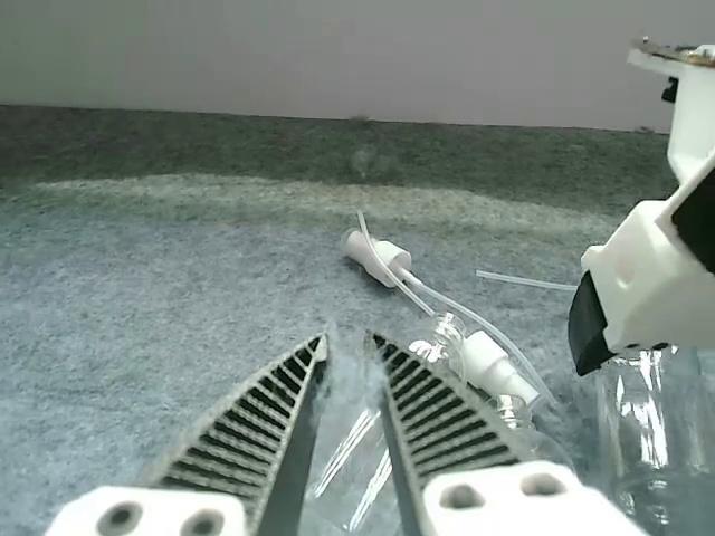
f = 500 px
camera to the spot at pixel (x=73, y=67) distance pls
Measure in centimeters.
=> 43.8 centimeters
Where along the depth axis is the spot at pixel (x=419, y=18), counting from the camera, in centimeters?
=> 38.9 centimeters
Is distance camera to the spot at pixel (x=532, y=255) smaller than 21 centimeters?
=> Nope
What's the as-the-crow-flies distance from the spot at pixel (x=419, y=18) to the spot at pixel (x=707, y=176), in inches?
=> 12.0 inches
